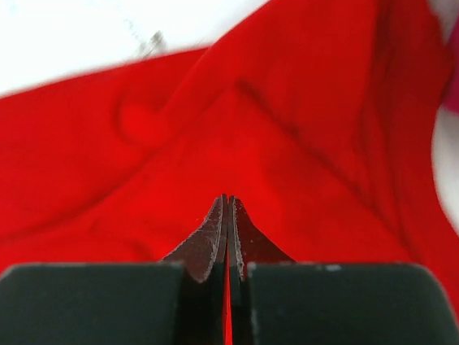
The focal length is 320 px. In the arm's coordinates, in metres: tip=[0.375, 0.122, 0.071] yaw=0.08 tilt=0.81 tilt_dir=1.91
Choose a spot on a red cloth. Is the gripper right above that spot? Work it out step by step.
Red cloth: at (303, 115)
Going straight down, the gripper lands at: (248, 189)
Gap right in the picture ~ 0.032 m
Gap up in the picture ~ 0.043 m
Picture right, in the arm's axes = (cos(yaw), sin(yaw)) = (cos(0.08), sin(0.08)) = (0.997, 0.080)
Picture up, in the arm's axes = (-sin(yaw), cos(yaw)) = (-0.080, 0.997)
Move = gap right * picture right + gap up * picture up = 0.032 * (0.997, 0.080) + 0.043 * (-0.080, 0.997) = (0.028, 0.045) m
New position = tip + move = (0.375, 0.122) + (0.028, 0.045) = (0.403, 0.167) m
Distance to move = sqrt(0.028**2 + 0.045**2) = 0.053 m
Lined up (within 0.02 m)? 0.053 >= 0.02, so no
